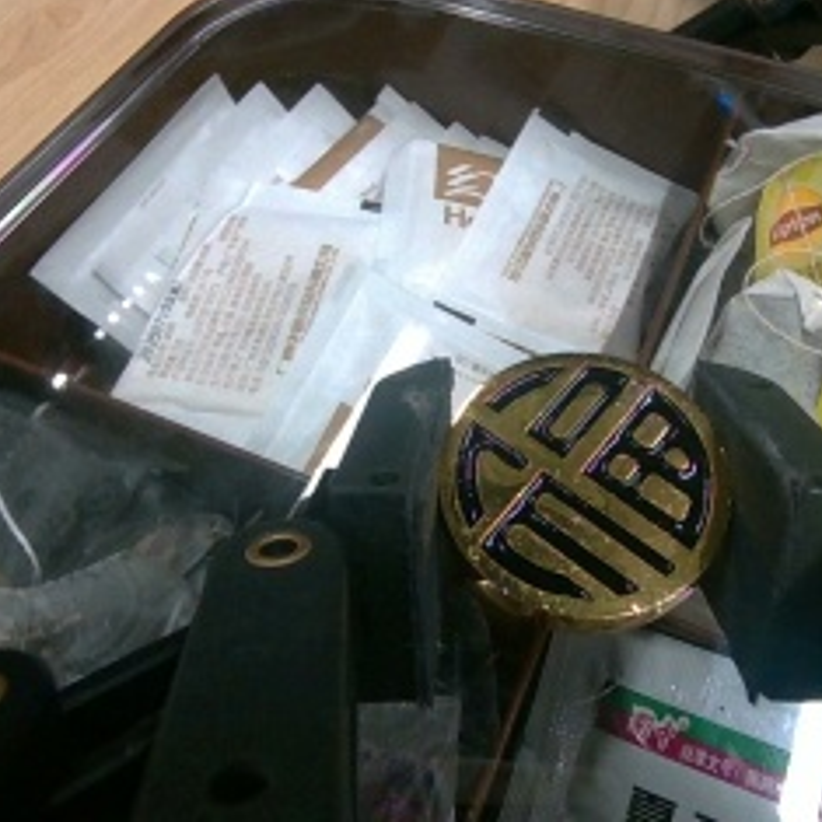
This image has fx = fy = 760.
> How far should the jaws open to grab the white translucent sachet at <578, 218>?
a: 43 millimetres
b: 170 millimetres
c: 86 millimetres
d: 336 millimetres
a
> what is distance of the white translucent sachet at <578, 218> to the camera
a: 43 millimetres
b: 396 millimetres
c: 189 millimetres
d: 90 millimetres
c
